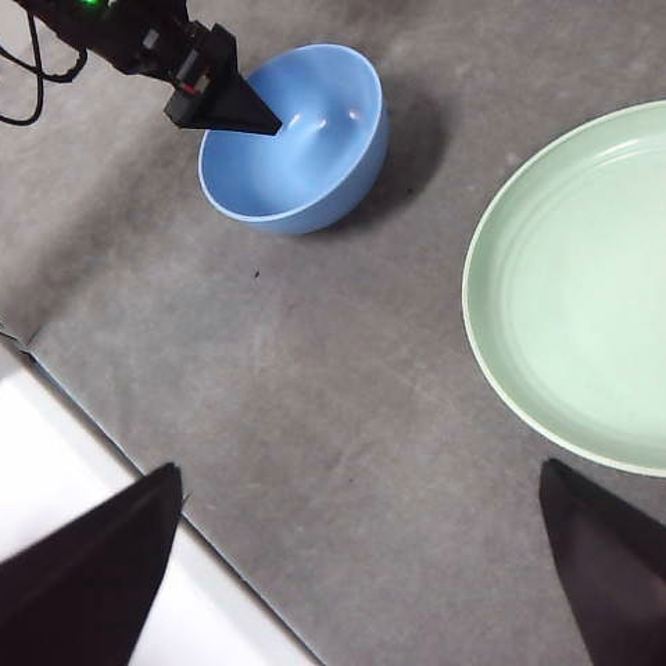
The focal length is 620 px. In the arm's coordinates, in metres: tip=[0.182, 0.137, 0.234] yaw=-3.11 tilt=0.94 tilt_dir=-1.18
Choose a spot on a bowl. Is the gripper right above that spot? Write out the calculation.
Bowl: pixel (303, 138)
Where the gripper would land: (555, 589)
Error right in the picture ≈ -0.133 m
Error up in the picture ≈ 0.308 m
Picture right, in the arm's axes = (cos(yaw), sin(yaw)) = (cos(-3.11), sin(-3.11)) = (-1.000, -0.032)
Picture up, in the arm's axes = (-sin(yaw), cos(yaw)) = (0.032, -1.000)
Move = error right · picture right + error up · picture up = -0.133 · (-1.000, -0.032) + 0.308 · (0.032, -1.000) = (0.143, -0.304) m
New position = tip + move = (0.182, 0.137) + (0.143, -0.304) = (0.325, -0.167) m
Distance to move = √(0.143² + (-0.304)²) = 0.336 m
Lined up (within 0.02 m)? 0.336 ≥ 0.02, so no
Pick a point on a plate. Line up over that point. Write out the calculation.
Plate: pixel (640, 278)
Where the gripper would land: (555, 589)
Error right in the picture ≈ 0.066 m
Error up in the picture ≈ 0.149 m
Picture right, in the arm's axes = (cos(yaw), sin(yaw)) = (cos(-3.11), sin(-3.11)) = (-1.000, -0.032)
Picture up, in the arm's axes = (-sin(yaw), cos(yaw)) = (0.032, -1.000)
Move = error right · picture right + error up · picture up = 0.066 · (-1.000, -0.032) + 0.149 · (0.032, -1.000) = (-0.061, -0.151) m
New position = tip + move = (0.182, 0.137) + (-0.061, -0.151) = (0.121, -0.014) m
Distance to move = √((-0.061)² + (-0.151)²) = 0.163 m
Already lined up (within 0.02 m)? 0.163 ≥ 0.02, so no
